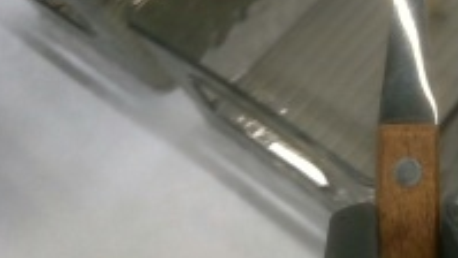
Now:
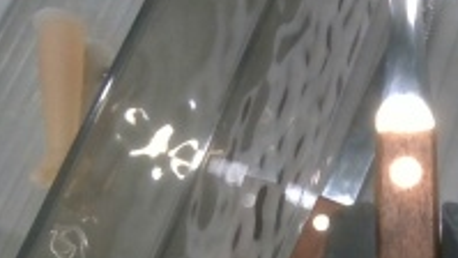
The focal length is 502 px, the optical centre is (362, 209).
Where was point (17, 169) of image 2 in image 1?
[353, 64]
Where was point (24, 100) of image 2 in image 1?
[367, 18]
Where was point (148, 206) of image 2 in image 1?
out of view
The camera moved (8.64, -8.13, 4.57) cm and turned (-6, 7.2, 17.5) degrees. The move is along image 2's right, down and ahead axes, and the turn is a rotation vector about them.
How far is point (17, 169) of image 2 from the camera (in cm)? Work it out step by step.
Same point in image 1: (353, 64)
Lens distortion: small
Without the rotation = (353, 64) rotated by (6, -7.2, -17.5) degrees = (235, 23)
Parallax in x = 235 - 17 = 218 px
Pixels from centre = 235 - 362 = -127 px
Depth = (focal length * move right - pixels from centre * move ahead) / parallax = (502 * 8.64 - (-127) * 4.57) / 218 = (4337.28 - (-580.39)) / 218 = 4917.67 / 218 = 22.6 cm
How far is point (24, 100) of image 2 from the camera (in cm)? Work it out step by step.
Same point in image 1: (367, 18)
Lens distortion: small
Without the rotation = (367, 18) rotated by (6, -7.2, -17.5) degrees = (234, -30)
Parallax in x = 234 - 24 = 210 px
Pixels from centre = 234 - 362 = -128 px
Depth = (focal length * move right - pixels from centre * move ahead) / parallax = (502 * 8.64 - (-128) * 4.57) / 210 = (4337.28 - (-584.96)) / 210 = 4922.24 / 210 = 23.4 cm
